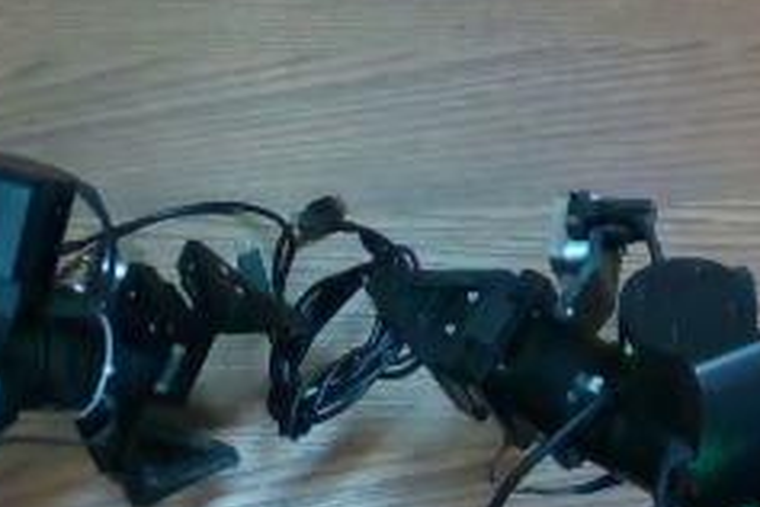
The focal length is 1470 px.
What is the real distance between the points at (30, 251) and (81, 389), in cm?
8.1
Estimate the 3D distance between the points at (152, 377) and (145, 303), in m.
0.041
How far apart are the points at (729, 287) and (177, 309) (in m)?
0.270
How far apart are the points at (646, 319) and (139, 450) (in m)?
0.308
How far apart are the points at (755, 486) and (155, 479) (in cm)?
30.9
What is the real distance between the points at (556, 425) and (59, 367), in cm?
24.5
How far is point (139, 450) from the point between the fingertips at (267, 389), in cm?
8.1
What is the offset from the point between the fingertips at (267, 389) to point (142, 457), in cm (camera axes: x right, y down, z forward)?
-7.0, 3.5, -2.1
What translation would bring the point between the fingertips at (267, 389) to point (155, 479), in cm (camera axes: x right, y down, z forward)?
-6.3, 4.6, -3.6
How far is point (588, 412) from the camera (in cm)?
69.5
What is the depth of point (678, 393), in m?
0.628
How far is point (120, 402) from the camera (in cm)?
75.9
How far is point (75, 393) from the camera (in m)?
0.743
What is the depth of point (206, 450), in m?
0.846
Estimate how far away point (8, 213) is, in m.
0.688
